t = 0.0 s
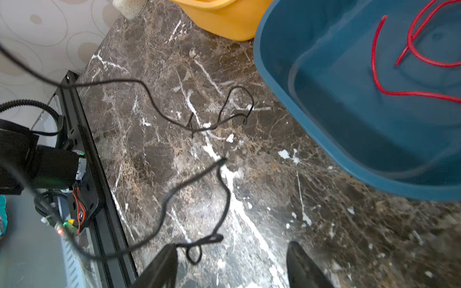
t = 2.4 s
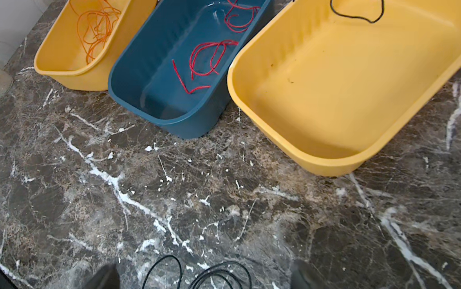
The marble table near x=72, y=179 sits 368 millimetres from the camera.
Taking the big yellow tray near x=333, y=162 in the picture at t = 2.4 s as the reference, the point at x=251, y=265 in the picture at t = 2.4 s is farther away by 49 millimetres.
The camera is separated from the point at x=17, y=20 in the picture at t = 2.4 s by 606 millimetres.
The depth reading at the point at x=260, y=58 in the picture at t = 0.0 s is 139 millimetres.
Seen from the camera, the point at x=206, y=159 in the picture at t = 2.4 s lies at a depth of 322 millimetres.
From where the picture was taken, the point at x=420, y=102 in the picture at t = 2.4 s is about 215 millimetres away.
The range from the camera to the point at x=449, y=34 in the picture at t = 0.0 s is 141 millimetres.
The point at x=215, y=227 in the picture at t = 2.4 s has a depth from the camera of 288 millimetres.
